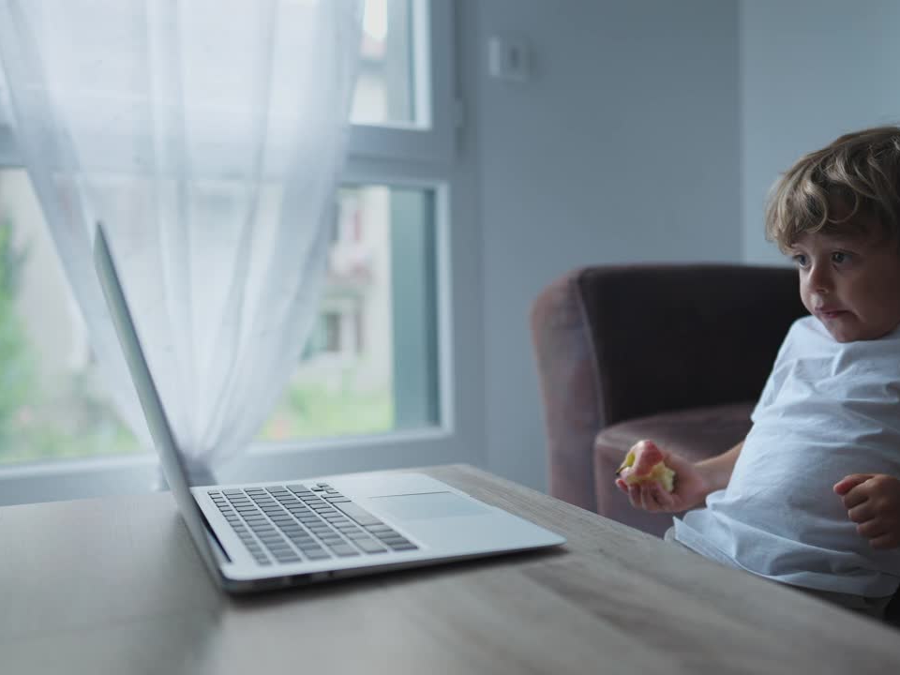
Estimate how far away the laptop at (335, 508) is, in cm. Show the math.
Opposite edges: (95, 225), (563, 545)
Physical size: about 41.7 cm
Apparent size = sqrt((563 - 95)^2 + (545 - 225)^2) = 567 px
Focal length: about 870 px
Distance from the camera = focal length * physical size / apparent size = 870 * 41.7 / 567 = 64.0 cm
